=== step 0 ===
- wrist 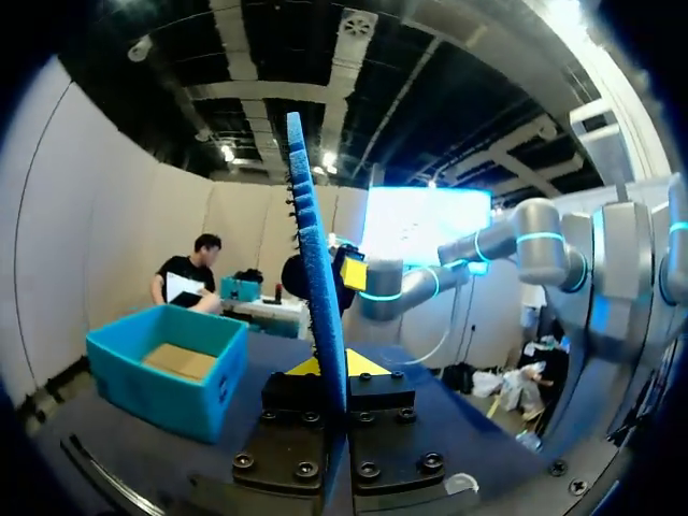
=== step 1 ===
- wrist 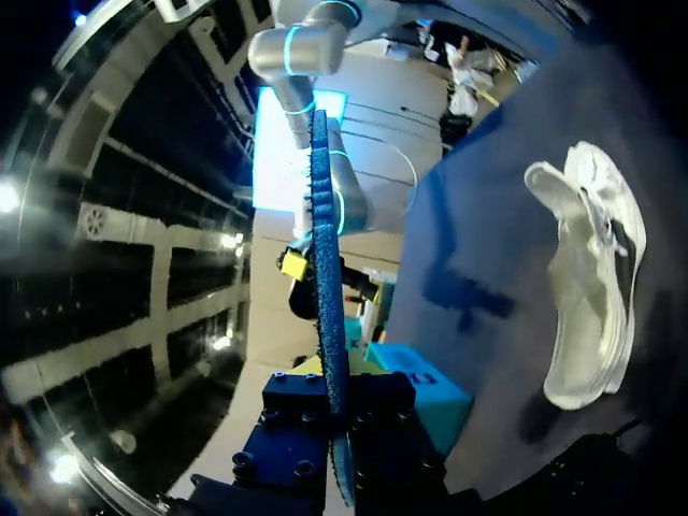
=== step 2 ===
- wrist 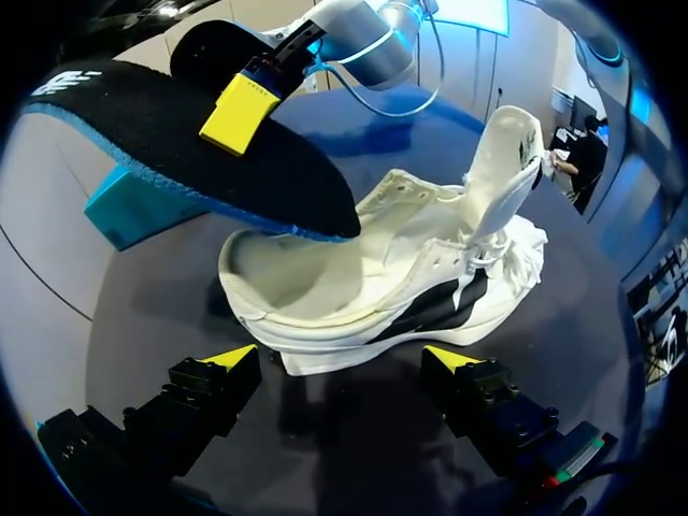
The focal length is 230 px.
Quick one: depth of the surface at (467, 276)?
Approximately 0.13 metres
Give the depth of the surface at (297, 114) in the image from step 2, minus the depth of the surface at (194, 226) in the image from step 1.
-3.44 metres
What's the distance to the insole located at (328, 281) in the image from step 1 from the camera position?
Approximately 0.07 metres
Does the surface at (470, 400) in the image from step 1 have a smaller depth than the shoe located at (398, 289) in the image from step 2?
No
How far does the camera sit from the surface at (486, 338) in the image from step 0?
Approximately 2.19 metres
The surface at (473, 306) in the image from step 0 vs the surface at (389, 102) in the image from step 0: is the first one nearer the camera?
Yes
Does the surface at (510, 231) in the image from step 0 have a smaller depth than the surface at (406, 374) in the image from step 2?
No
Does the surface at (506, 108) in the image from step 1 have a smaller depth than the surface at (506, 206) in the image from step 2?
No
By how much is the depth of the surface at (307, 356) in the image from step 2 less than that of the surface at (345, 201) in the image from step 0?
2.11 metres
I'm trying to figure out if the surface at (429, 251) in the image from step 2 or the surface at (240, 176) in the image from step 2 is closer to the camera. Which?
The surface at (240, 176) in the image from step 2
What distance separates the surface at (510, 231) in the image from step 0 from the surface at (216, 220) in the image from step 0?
Approximately 2.75 metres
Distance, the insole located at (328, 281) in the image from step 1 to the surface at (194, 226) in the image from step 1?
Approximately 5.04 metres
